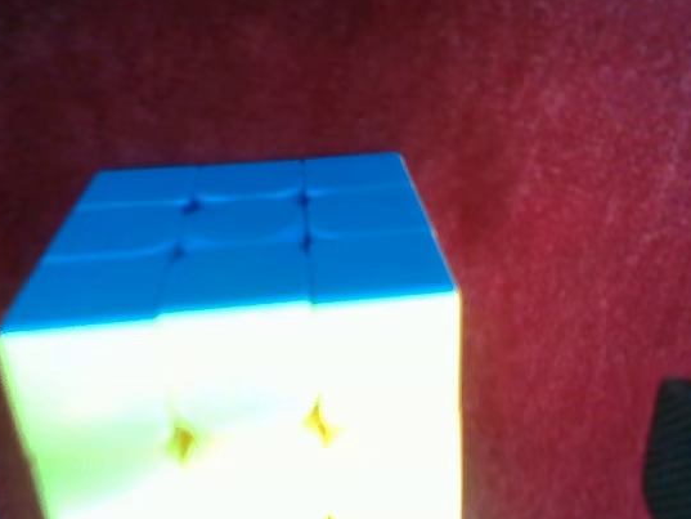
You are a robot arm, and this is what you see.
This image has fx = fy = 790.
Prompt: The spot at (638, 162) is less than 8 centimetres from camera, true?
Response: no

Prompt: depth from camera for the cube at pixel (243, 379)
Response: ~10.0 centimetres

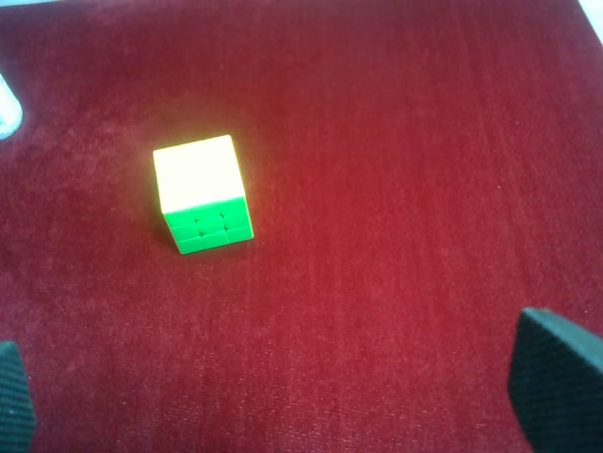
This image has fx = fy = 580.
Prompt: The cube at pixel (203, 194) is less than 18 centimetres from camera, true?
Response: no

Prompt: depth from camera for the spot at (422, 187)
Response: ~44.7 centimetres

